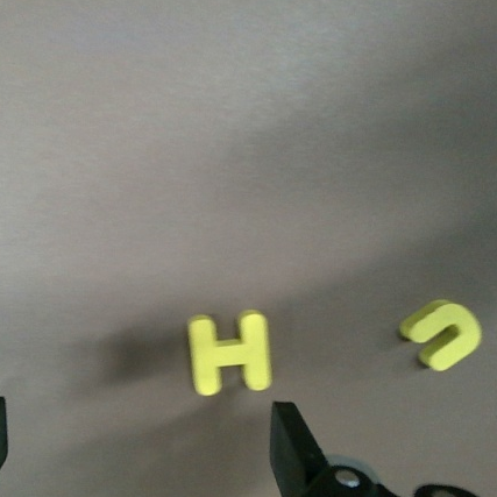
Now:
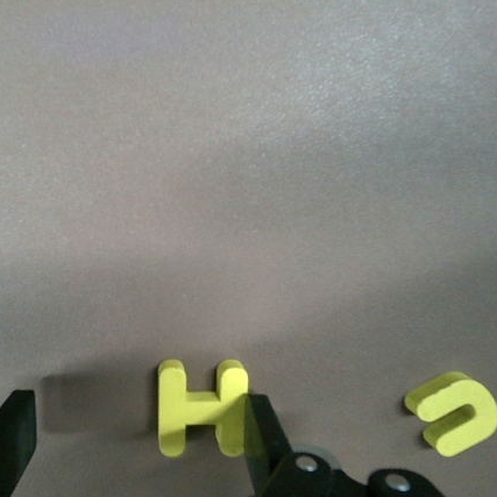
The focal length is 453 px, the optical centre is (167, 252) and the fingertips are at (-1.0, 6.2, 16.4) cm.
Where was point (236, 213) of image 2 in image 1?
[241, 186]
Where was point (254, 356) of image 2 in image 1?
[271, 305]
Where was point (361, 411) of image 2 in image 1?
[363, 342]
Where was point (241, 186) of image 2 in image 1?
[243, 163]
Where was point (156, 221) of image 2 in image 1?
[175, 200]
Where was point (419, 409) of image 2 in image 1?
[412, 333]
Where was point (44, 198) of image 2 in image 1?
[80, 191]
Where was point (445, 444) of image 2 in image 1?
[437, 360]
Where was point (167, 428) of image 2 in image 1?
[200, 371]
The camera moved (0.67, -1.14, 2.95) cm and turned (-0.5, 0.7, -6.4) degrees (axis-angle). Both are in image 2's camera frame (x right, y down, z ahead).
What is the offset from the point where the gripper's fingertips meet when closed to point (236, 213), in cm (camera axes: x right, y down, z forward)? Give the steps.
In image 1: (241, 186)
Lens distortion: small
Corrected for the turn = (241, 186) rotated by (0.5, -0.7, 6.4) degrees = (243, 190)
Parallax in y = 190 - 213 = -23 px
Pixels from centre = 190 - 252 = -62 px
Depth = (focal length · move down - pixels from centre · move ahead) / parallax = (453 · (-1.14) - (-62) · 2.95) / (-23) = (-516.42 - (-182.9)) / (-23) = -333.52 / (-23) = 14.5 cm
Right of the camera = (x - centre x) · depth / focal length = (236 - 167) · 14.5 / 453 = 2.2 cm
Down from the camera = (y - centre y) · depth / focal length = (213 - 252) · 14.5 / 453 = -1.2 cm
From the fingertips = (right, down, depth) - fingertips = (2.2, -1.2, 14.5) - (-1.0, 6.2, 16.4) = (3.2, -7.4, -1.9) cm
Between the fingers? no
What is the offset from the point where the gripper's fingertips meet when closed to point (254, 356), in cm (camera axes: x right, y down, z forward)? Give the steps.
In image 1: (271, 305)
Lens distortion: small
Corrected for the turn = (271, 305) rotated by (0.5, -0.7, 6.4) degrees = (259, 312)
Parallax in y = 312 - 356 = -44 px
Pixels from centre = 312 - 252 = 60 px
Depth = (focal length · move down - pixels from centre · move ahead) / parallax = (453 · (-1.14) - 60 · 2.95) / (-44) = (-516.42 - 177) / (-44) = -693.42 / (-44) = 15.8 cm
Right of the camera = (x - centre x) · depth / focal length = (254 - 167) · 15.8 / 453 = 3.0 cm
Down from the camera = (y - centre y) · depth / focal length = (356 - 252) · 15.8 / 453 = 3.6 cm
From the fingertips = (right, down, depth) - fingertips = (3.0, 3.6, 15.8) - (-1.0, 6.2, 16.4) = (4.0, -2.6, -0.6) cm
Between the fingers? no
